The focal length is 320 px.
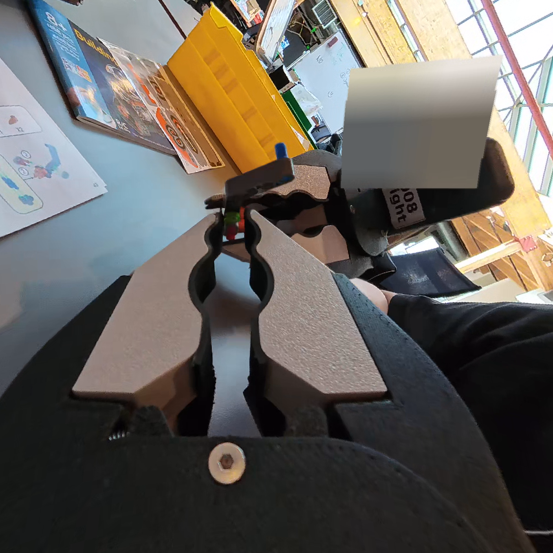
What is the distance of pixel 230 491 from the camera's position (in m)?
0.05

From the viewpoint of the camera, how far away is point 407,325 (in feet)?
1.40

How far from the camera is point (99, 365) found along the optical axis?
6.7 centimetres

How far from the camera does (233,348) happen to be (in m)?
0.26

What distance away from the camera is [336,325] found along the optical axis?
83 millimetres

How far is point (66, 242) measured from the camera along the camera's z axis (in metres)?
0.16

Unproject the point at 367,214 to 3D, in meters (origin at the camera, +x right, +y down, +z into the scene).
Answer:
(0.066, -0.049, 0.247)

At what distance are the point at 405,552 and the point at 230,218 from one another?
0.372ft

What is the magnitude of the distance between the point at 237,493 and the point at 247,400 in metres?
0.20

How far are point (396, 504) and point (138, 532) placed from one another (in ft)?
0.12

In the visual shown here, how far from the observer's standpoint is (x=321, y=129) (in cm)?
360.7

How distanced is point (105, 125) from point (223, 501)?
0.26m

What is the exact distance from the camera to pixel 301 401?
71 mm

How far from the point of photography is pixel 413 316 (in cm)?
43.0

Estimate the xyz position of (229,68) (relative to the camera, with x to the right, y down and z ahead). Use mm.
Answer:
(-68, -297, 415)

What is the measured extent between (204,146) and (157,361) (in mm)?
389

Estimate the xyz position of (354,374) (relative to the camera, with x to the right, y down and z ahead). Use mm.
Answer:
(16, 20, 73)

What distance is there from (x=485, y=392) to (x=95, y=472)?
0.37 m
